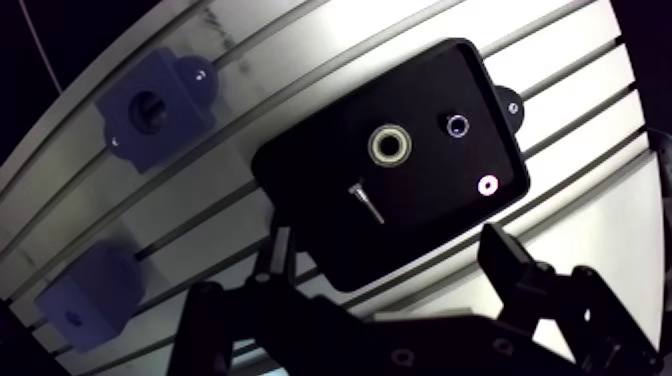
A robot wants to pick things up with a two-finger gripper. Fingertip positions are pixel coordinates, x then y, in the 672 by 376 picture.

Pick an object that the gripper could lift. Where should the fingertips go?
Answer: [[358, 161], [415, 124]]

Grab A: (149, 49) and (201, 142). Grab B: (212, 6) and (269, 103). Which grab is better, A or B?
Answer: A

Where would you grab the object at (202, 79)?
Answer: [[138, 58], [196, 146]]

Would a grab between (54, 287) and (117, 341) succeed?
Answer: No

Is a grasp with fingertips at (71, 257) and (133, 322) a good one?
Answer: Yes

